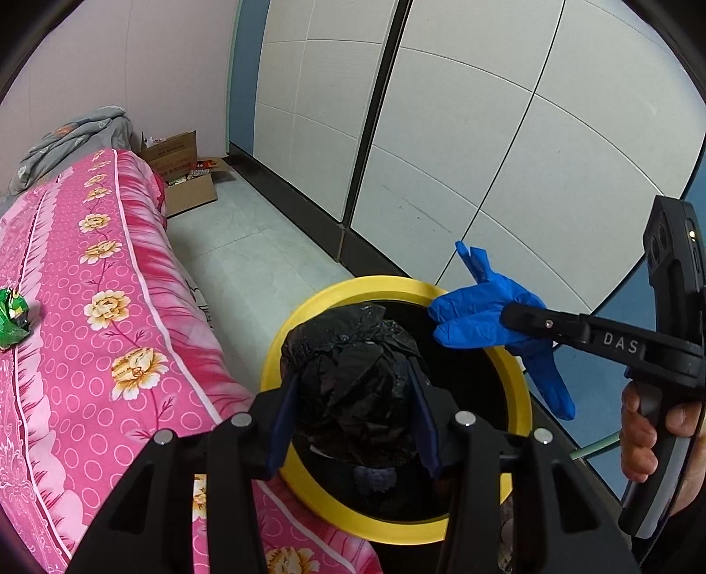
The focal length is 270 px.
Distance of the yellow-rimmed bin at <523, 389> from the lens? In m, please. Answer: 0.245 m
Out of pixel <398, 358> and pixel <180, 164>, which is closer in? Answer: pixel <398, 358>
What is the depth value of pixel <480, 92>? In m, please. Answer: 0.405 m
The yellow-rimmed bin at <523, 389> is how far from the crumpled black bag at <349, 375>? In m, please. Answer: 0.250 m
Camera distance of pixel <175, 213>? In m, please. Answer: 1.090 m
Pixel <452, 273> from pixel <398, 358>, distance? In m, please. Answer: 0.653 m
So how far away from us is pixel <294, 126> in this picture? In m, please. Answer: 0.881 m
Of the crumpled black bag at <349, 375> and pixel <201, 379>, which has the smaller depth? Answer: the crumpled black bag at <349, 375>
